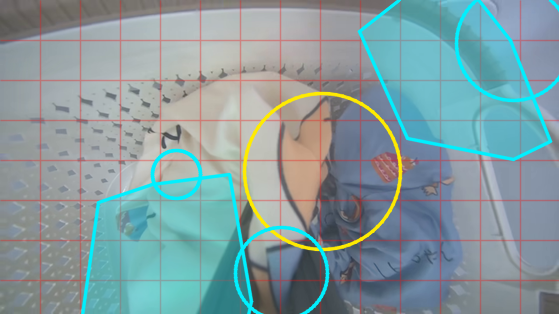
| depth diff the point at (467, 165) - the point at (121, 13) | 4.5 cm |
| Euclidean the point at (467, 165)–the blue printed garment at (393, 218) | 6.0 cm |
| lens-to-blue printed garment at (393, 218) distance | 13.7 cm |
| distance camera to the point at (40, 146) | 11.6 cm |
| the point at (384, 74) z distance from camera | 14.9 cm |
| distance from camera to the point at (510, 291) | 12.2 cm |
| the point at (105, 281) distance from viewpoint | 15.4 cm |
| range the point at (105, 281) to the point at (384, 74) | 25.2 cm |
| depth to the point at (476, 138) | 13.0 cm |
